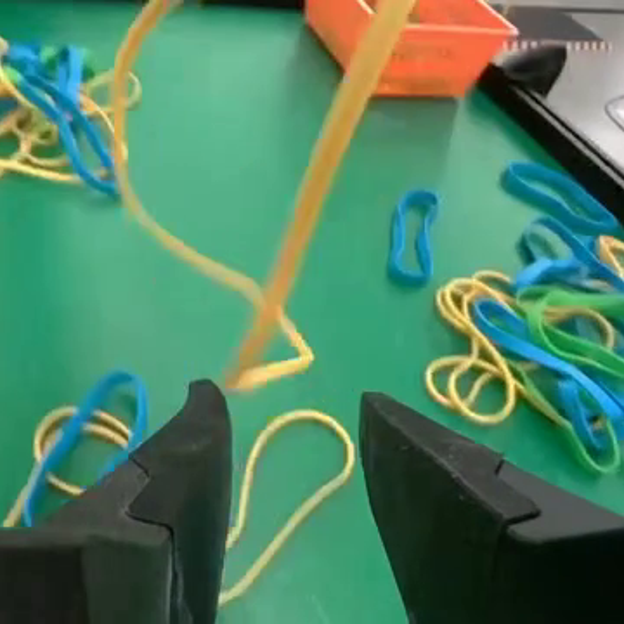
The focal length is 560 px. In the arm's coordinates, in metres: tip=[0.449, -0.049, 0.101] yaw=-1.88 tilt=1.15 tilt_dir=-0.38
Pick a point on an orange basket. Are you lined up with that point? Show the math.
Orange basket: pixel (456, 32)
Spot straight below the gripper: (235, 586)
Error right in the image ≈ 0.134 m
Error up in the image ≈ 0.336 m
Image right, in the arm's axes = (cos(yaw), sin(yaw)) = (cos(-1.88), sin(-1.88)) = (-0.304, -0.953)
Image up, in the arm's axes = (-sin(yaw), cos(yaw)) = (0.953, -0.304)
Move = error right · image right + error up · image up = 0.134 · (-0.304, -0.953) + 0.336 · (0.953, -0.304) = (0.279, -0.230) m
Goal = tip + move = (0.449, -0.049) + (0.279, -0.230) = (0.728, -0.279) m
Distance to move = √(0.279² + (-0.230)²) = 0.362 m
Lined up (within 0.02 m)? 0.362 ≥ 0.02, so no
